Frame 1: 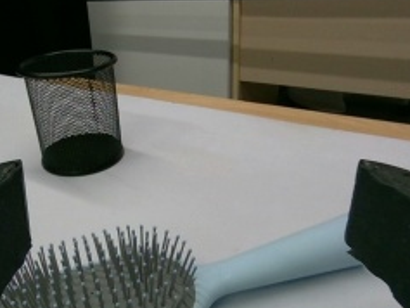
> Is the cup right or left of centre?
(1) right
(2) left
2
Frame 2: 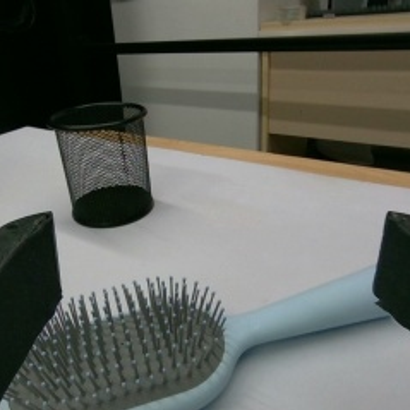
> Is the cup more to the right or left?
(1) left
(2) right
1
